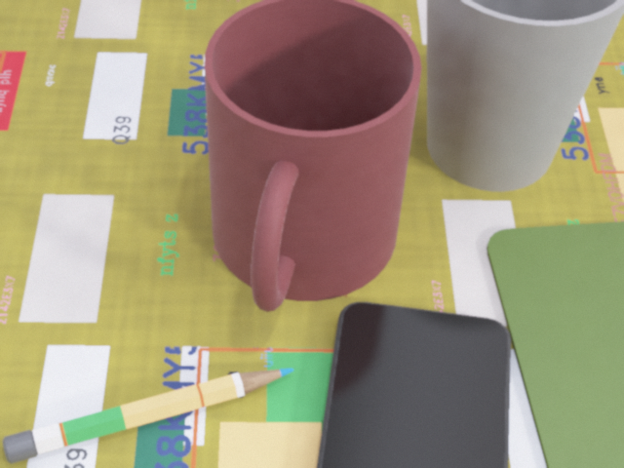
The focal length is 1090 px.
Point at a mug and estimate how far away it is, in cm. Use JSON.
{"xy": [322, 171], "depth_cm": 41.0}
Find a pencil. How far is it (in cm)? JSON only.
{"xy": [135, 413], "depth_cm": 42.0}
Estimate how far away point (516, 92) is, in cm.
45.9
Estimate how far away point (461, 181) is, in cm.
51.9
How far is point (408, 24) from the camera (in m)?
0.596
